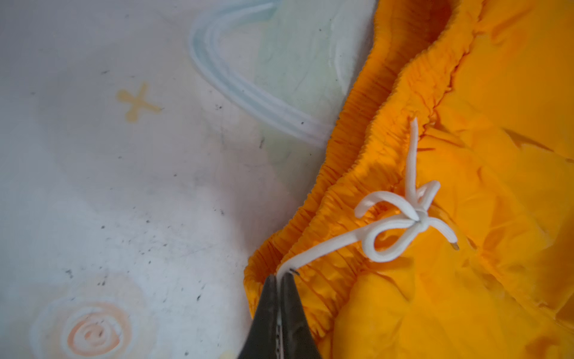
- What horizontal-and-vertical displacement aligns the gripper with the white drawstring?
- Right 7.5 centimetres and up 1.6 centimetres
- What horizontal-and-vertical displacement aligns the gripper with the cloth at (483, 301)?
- Right 18.2 centimetres and down 8.7 centimetres
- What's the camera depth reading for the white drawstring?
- 11.1 centimetres
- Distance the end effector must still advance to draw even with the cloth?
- 4.9 centimetres
